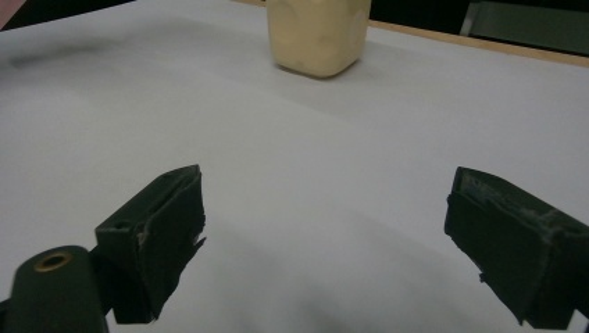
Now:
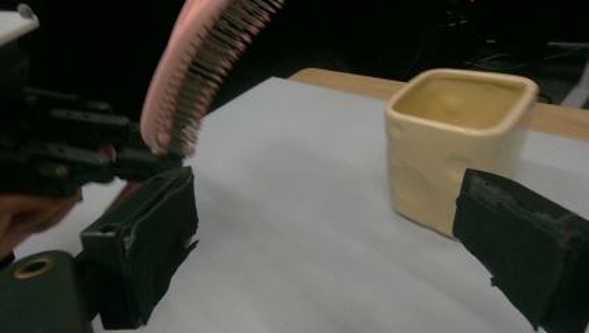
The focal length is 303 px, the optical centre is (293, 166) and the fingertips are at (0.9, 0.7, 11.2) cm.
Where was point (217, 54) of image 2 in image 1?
out of view
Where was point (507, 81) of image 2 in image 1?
out of view
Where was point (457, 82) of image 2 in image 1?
out of view
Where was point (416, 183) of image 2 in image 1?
[288, 19]
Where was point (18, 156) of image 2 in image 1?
out of view
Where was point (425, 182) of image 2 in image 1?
[295, 15]
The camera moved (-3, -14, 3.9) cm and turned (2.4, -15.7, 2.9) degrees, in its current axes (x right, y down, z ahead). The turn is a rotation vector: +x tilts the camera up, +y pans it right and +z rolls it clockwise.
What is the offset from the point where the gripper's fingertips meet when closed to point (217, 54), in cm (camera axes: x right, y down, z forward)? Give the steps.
Same point in image 1: out of view, so can't triangulate
Depth: about 16.0 cm
Right of the camera = (x - centre x) * depth / focal length = (217 - 293) * 16.0 / 303 = -4.0 cm
Down from the camera = (y - centre y) * depth / focal length = (54 - 166) * 16.0 / 303 = -5.9 cm
From the fingertips = (right, down, depth) - fingertips = (-4.0, -5.9, 16.0) - (0.9, 0.7, 11.2) = (-4.9, -6.6, 4.8) cm
If I closed now, would that point be between the fingertips? no
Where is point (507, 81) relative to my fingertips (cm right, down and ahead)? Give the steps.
Same point in image 1: out of view, so can't triangulate
Depth: about 22.0 cm
Right of the camera: about 15.7 cm
Down from the camera: about -6.2 cm
From the fingertips = (right, down, depth) - fingertips = (15.7, -6.2, 22.0) - (0.9, 0.7, 11.2) = (14.8, -6.9, 10.8) cm
If I closed now, would that point be between the fingertips? no
